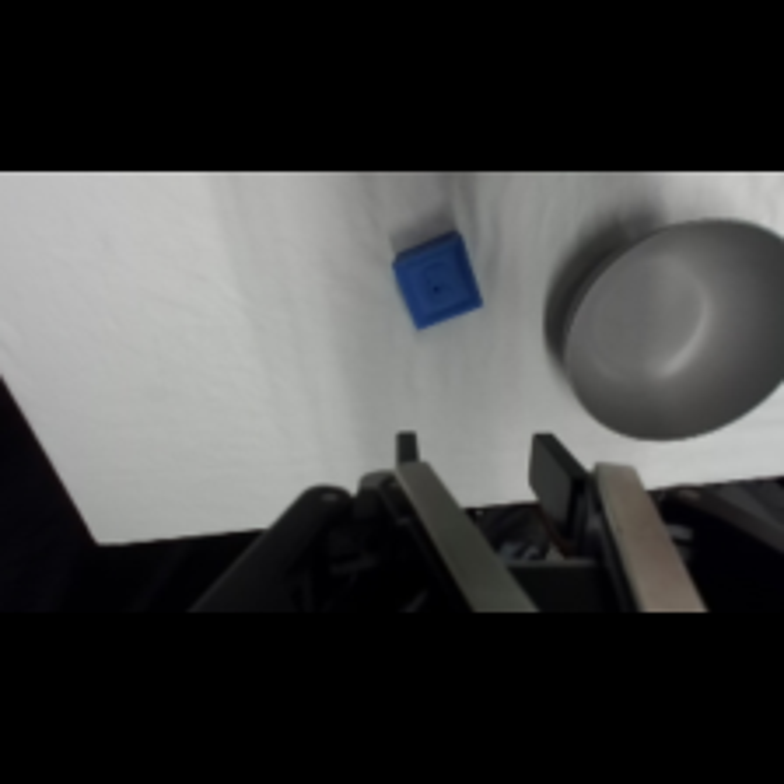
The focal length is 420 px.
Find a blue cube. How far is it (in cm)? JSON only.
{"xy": [435, 281], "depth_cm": 32.6}
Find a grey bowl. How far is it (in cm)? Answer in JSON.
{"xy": [673, 334], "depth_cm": 37.8}
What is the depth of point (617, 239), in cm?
35.3
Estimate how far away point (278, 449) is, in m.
0.451
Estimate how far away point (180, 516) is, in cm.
49.6
